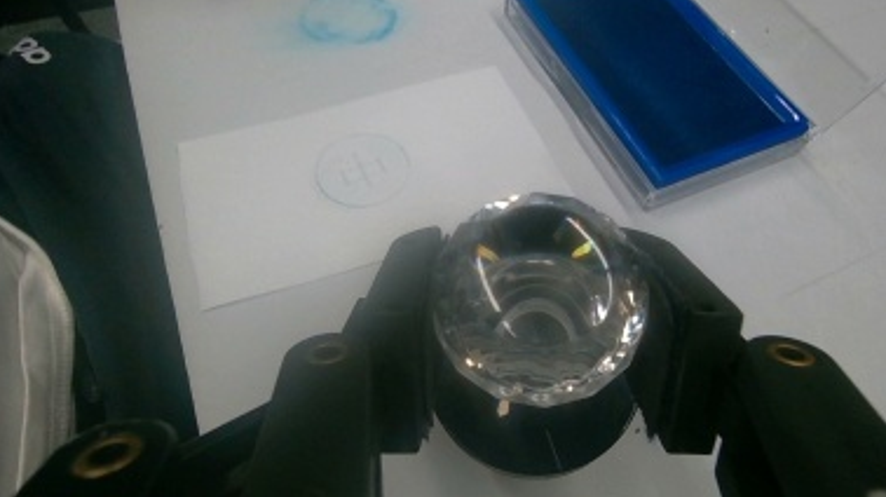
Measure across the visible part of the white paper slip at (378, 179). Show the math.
Real size ≈ 14.8 cm
Opposite edges: (189, 227), (539, 139)
Apparent size = √((539 − 189)² + (227 − 139)²) = 361 px
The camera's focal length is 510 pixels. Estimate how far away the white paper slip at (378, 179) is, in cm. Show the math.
Depth = focal length × real size ÷ apparent size = 510 × 14.8 ÷ 361 = 20.9 cm
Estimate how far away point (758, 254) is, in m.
0.21
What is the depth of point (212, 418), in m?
0.16
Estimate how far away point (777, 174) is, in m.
0.23
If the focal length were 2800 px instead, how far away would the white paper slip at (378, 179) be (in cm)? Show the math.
Depth = focal length × real size ÷ apparent size = 2800 × 14.8 ÷ 361 = 114.8 cm
